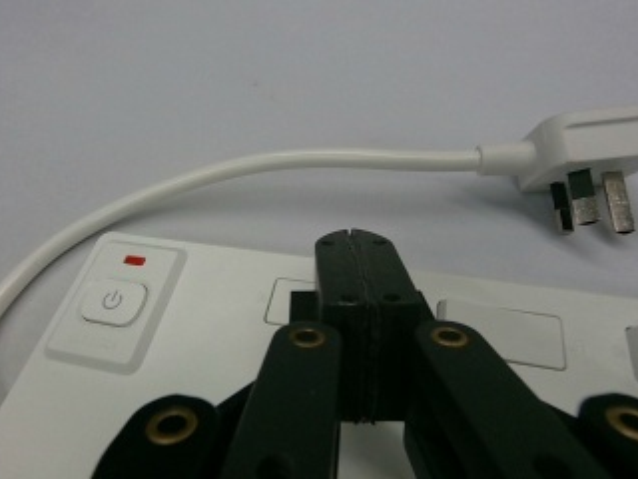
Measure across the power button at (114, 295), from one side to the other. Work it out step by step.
Real size ≈ 1.3 cm
Opposite edges: (110, 325), (117, 279)
Apparent size = √((117 - 110)² + (325 - 279)²) = 47 px
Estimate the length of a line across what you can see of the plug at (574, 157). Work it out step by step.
Real size ≈ 3.4 cm
Opposite edges: (569, 114), (582, 223)
Apparent size = √((582 - 569)² + (223 - 114)²) = 110 px
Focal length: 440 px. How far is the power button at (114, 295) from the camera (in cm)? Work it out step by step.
Distance = focal length · real size / apparent size = 440 · 1.3 / 47 = 12.2 cm
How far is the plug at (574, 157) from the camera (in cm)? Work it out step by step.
Distance = focal length · real size / apparent size = 440 · 3.4 / 110 = 13.6 cm
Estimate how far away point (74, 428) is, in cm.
10.5
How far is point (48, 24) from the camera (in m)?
0.281
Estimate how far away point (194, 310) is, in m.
0.120
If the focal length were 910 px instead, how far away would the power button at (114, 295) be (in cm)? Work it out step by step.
Distance = focal length · real size / apparent size = 910 · 1.3 / 47 = 25.2 cm
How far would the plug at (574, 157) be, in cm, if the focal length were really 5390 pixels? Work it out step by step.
Distance = focal length · real size / apparent size = 5390 · 3.4 / 110 = 166.6 cm
